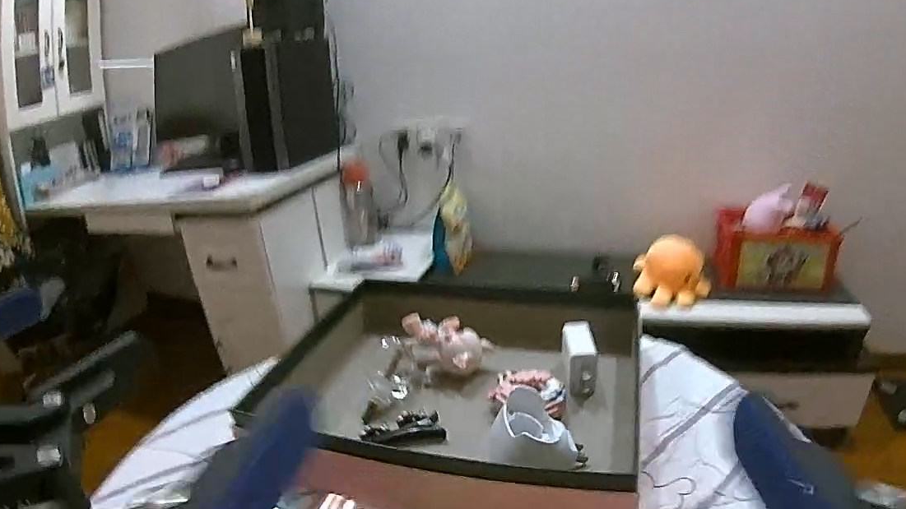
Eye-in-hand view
Vertical direction of the pink toy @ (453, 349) from the orange plush in the frame: down
direction to move the orange plush to reach the pink toy, left or right: left
The position of the white adapter @ (576, 338), relative to the orange plush @ (672, 263) in the camera's left/right, up/down and forward/back directions, is 31.8 cm left, 4.3 cm down and 75.0 cm back.
Pushing the orange plush to the pink toy moves it, in depth from the camera, closer
